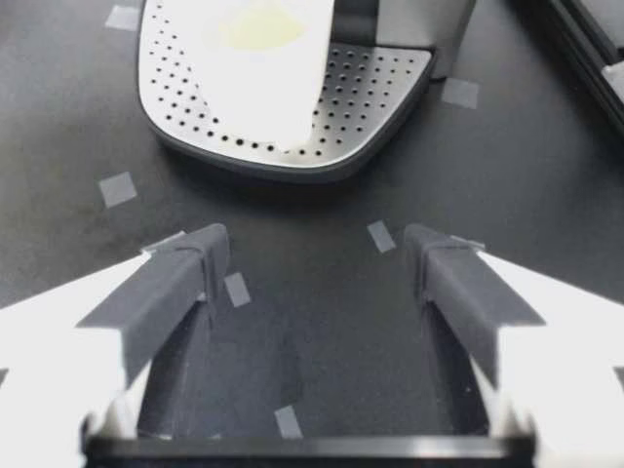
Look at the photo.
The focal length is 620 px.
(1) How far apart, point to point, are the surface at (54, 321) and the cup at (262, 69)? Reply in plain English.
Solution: Between the surface at (54, 321) and the cup at (262, 69), the distance is 9 inches.
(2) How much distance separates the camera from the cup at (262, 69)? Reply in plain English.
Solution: In this image, the depth of the cup at (262, 69) is roughly 11 inches.
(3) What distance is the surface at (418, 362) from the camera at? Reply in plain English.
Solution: The camera sees the surface at (418, 362) at a depth of 13 inches.
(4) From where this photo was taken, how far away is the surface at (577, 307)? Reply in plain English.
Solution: As far as I can tell, the surface at (577, 307) is 3 inches from the camera.
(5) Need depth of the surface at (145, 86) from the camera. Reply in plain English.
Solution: From the lens, the surface at (145, 86) is about 15 inches away.
